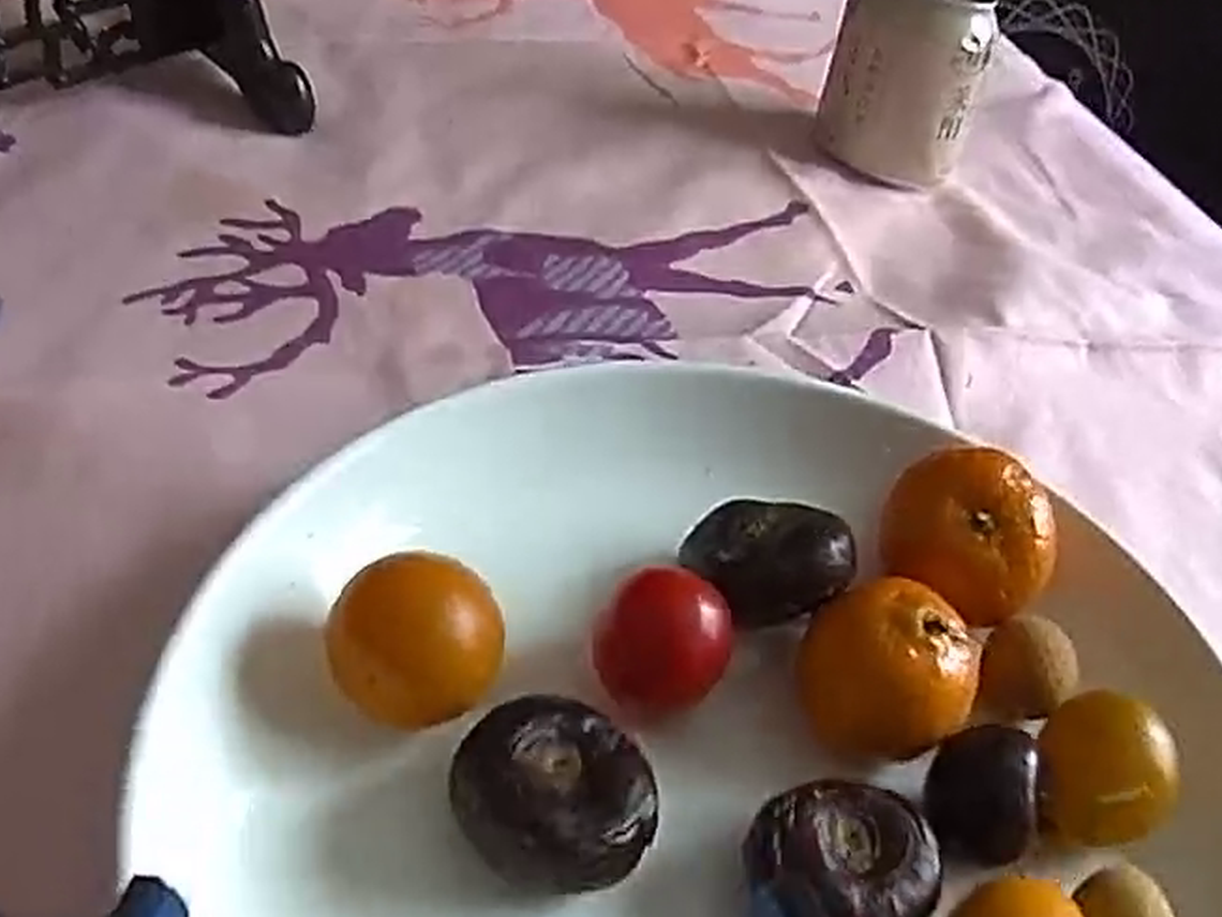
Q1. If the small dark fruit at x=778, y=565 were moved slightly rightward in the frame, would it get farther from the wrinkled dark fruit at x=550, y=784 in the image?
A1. yes

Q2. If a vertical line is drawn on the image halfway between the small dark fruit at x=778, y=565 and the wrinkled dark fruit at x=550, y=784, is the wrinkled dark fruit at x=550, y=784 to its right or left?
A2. left

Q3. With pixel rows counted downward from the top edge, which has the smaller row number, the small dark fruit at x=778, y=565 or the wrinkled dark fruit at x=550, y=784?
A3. the small dark fruit

